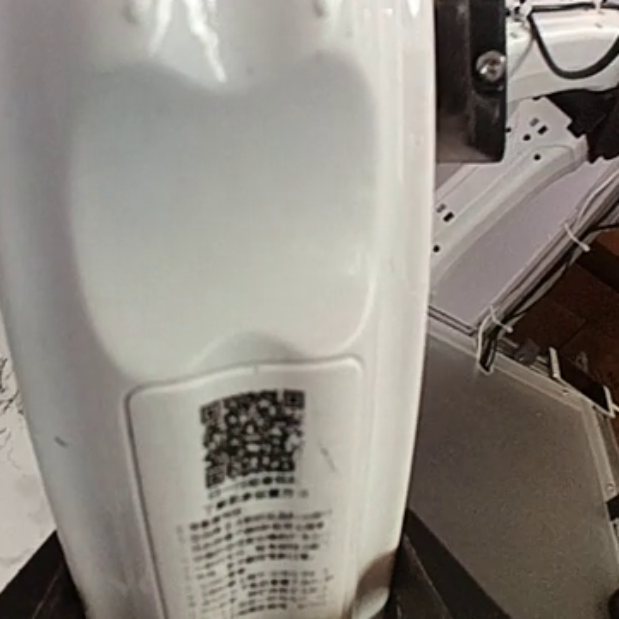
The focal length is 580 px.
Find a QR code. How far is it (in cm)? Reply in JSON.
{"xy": [252, 432], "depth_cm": 5.7}
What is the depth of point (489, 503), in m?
0.517
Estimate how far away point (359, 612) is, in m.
0.071
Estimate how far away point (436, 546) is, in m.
0.076
